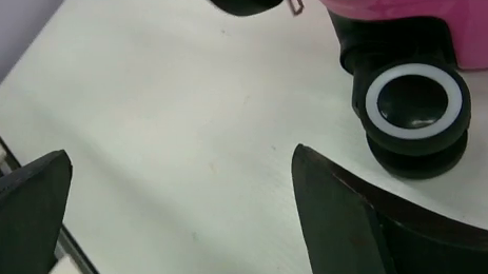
[request] If you crop this photo from the bottom edge upward, is the pink shell located at 467,23 the last of the two to be cut away, compared with the wheel located at 414,108?
[reply] yes
[request] Because of the wheel located at 414,108, which side of the frame is the safe lane, left or right?
[reply] left
[request] Panning which way, left or right, would be a mistake if you want the pink shell located at 467,23 centred in the shot?
[reply] left
